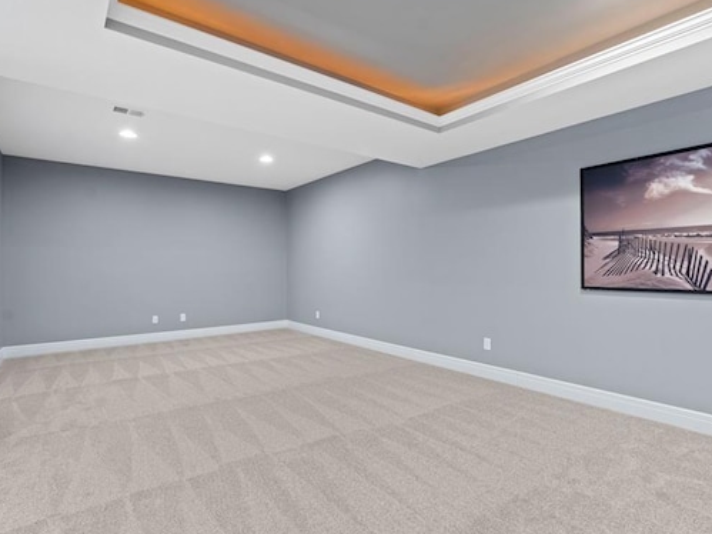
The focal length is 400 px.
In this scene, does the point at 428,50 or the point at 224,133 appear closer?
the point at 428,50

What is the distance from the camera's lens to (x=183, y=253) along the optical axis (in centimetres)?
672

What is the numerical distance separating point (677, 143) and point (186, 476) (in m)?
4.13

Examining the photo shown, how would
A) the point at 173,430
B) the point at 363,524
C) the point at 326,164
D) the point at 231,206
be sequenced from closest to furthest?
the point at 363,524 < the point at 173,430 < the point at 326,164 < the point at 231,206

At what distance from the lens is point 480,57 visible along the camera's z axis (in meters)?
3.00

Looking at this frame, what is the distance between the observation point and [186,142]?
15.9ft

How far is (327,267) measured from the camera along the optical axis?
678 cm

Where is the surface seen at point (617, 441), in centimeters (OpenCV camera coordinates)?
(183, 122, 278)

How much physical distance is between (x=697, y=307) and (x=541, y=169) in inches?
67.8

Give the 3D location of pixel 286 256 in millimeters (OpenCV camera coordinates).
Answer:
(-1380, -214, 7834)

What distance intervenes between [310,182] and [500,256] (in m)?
3.96

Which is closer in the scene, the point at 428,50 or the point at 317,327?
the point at 428,50

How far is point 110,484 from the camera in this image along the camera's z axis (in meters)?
2.23

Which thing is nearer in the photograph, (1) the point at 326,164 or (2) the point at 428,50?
(2) the point at 428,50

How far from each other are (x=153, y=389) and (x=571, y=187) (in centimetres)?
448

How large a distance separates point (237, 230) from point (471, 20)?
5645mm

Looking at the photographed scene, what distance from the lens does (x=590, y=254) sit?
11.6 feet

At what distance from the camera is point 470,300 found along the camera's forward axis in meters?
4.55

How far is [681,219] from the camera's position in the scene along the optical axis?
3001 millimetres

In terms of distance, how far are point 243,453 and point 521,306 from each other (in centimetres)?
296

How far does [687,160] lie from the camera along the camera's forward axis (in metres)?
2.96

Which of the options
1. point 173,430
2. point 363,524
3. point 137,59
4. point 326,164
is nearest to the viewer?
point 363,524

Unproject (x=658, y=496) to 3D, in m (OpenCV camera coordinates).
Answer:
(1.62, 1.22, 2.12)
